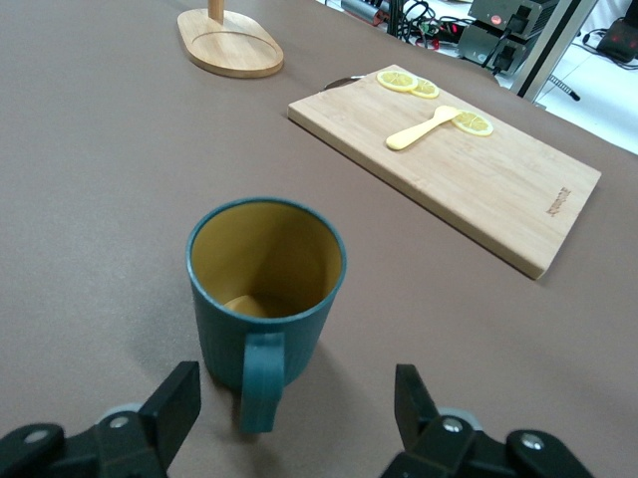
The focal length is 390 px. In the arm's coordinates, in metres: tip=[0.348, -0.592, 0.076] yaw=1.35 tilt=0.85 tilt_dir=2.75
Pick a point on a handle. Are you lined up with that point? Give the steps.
Handle: at (262, 387)
Spot straight below the gripper: (278, 446)
Gap right in the image: about -0.015 m
Gap up in the image: about 0.004 m
Image right, in the arm's axes = (cos(yaw), sin(yaw)) = (cos(1.35), sin(1.35)) = (0.219, 0.976)
Image up, in the arm's axes = (-sin(yaw), cos(yaw)) = (-0.976, 0.219)
Move = gap right * image right + gap up * image up = -0.015 * (0.219, 0.976) + 0.004 * (-0.976, 0.219) = (-0.007, -0.014) m
Target = tip + move = (0.348, -0.592) + (-0.007, -0.014) = (0.341, -0.606) m
Length of the move = sqrt((-0.007)^2 + (-0.014)^2) = 0.016 m
Lined up (within 0.02 m)? 0.016 < 0.02, so yes
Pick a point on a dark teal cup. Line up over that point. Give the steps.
Dark teal cup: at (266, 261)
Spot straight below the gripper: (278, 446)
Gap right in the image: about -0.020 m
Gap up in the image: about 0.105 m
Image right, in the arm's axes = (cos(yaw), sin(yaw)) = (cos(1.35), sin(1.35)) = (0.219, 0.976)
Image up, in the arm's axes = (-sin(yaw), cos(yaw)) = (-0.976, 0.219)
Move = gap right * image right + gap up * image up = -0.020 * (0.219, 0.976) + 0.105 * (-0.976, 0.219) = (-0.107, 0.003) m
Target = tip + move = (0.348, -0.592) + (-0.107, 0.003) = (0.241, -0.589) m
Length of the move = sqrt((-0.107)^2 + 0.003^2) = 0.107 m
Lined up to begin with (within 0.02 m)? 0.107 >= 0.02, so no
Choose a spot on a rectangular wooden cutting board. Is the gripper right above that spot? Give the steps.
Rectangular wooden cutting board: at (510, 191)
Spot straight below the gripper: (278, 446)
Gap right in the image: about 0.234 m
Gap up in the image: about 0.260 m
Image right, in the arm's axes = (cos(yaw), sin(yaw)) = (cos(1.35), sin(1.35)) = (0.219, 0.976)
Image up, in the arm's axes = (-sin(yaw), cos(yaw)) = (-0.976, 0.219)
Move = gap right * image right + gap up * image up = 0.234 * (0.219, 0.976) + 0.260 * (-0.976, 0.219) = (-0.203, 0.285) m
Target = tip + move = (0.348, -0.592) + (-0.203, 0.285) = (0.145, -0.307) m
Length of the move = sqrt((-0.203)^2 + 0.285^2) = 0.350 m
Lined up (within 0.02 m)? 0.350 >= 0.02, so no
